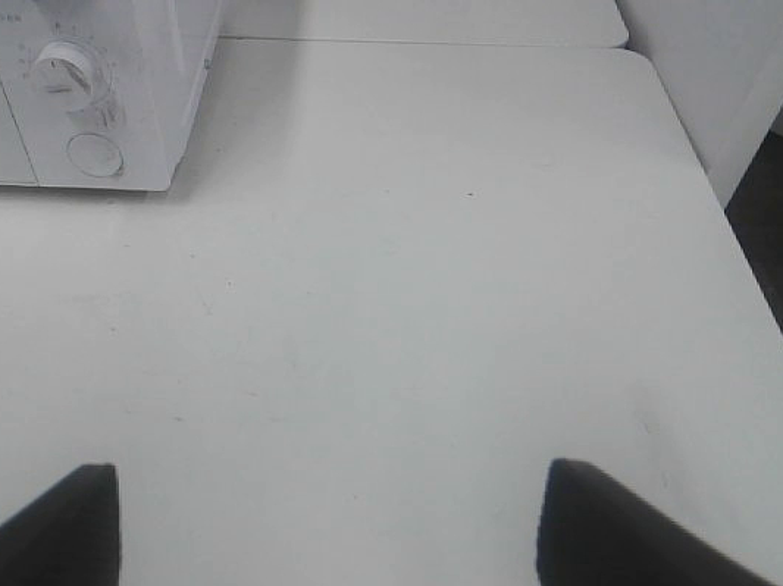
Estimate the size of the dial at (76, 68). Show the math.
Actual size ≈ 4.0 cm
Edges: (51, 102), (91, 50)
Apparent size = √((91 - 51)² + (102 - 50)²) = 66 px
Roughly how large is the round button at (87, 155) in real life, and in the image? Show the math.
Actual size ≈ 3.6 cm
Edges: (68, 155), (121, 155)
Apparent size = 121 - 68 = 53 px
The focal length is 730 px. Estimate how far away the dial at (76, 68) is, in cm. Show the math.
Distance from the camera = focal length × actual size / apparent size = 730 × 4.0 / 66 = 44.2 cm
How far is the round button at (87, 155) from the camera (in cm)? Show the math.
Distance from the camera = focal length × actual size / apparent size = 730 × 3.6 / 53 = 49.6 cm
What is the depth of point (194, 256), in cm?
50.2
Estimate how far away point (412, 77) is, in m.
0.653
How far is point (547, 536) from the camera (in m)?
0.118
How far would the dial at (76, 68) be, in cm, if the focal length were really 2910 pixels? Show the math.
Distance from the camera = focal length × actual size / apparent size = 2910 × 4.0 / 66 = 176.4 cm
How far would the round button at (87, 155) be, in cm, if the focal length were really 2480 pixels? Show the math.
Distance from the camera = focal length × actual size / apparent size = 2480 × 3.6 / 53 = 168.5 cm
